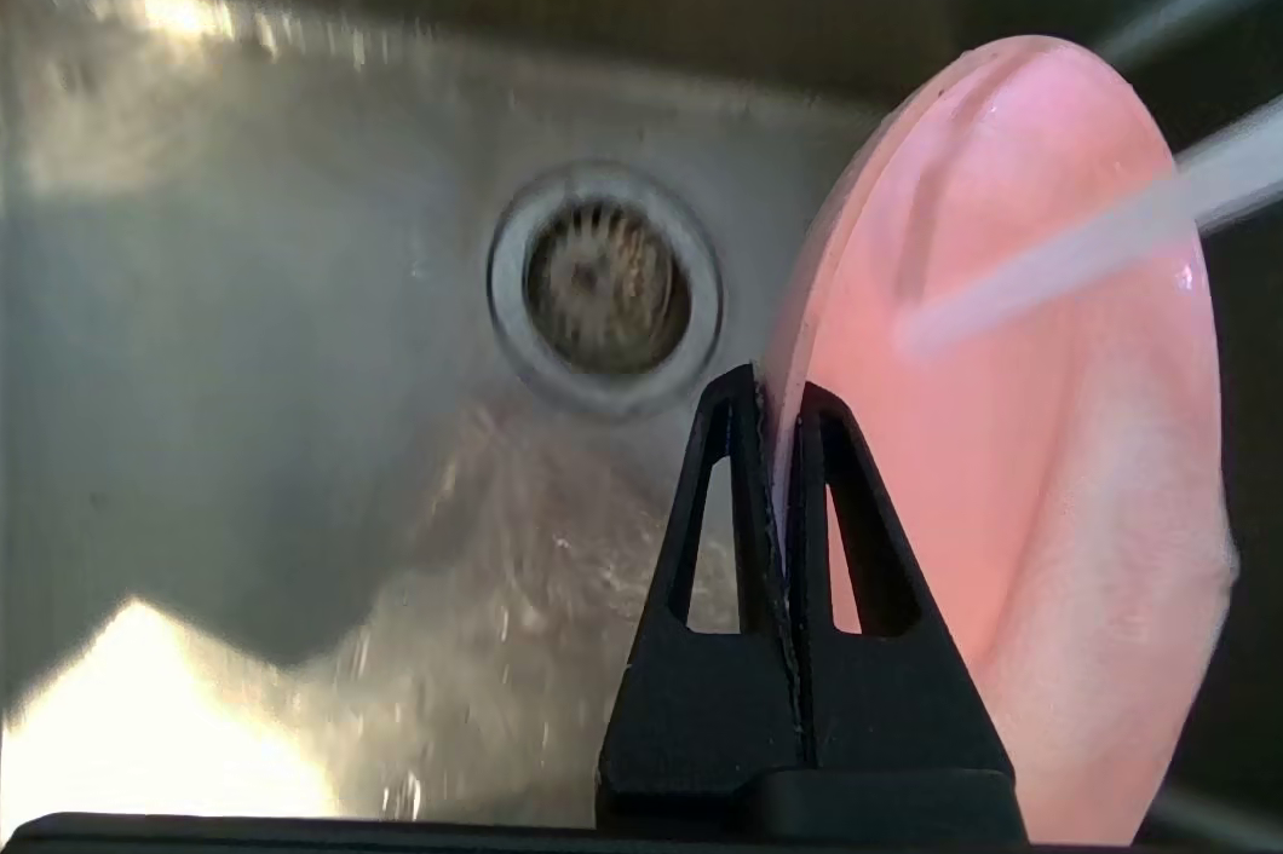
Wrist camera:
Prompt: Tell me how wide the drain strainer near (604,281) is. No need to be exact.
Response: ~11 cm

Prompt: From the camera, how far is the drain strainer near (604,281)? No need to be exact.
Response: ~37 cm

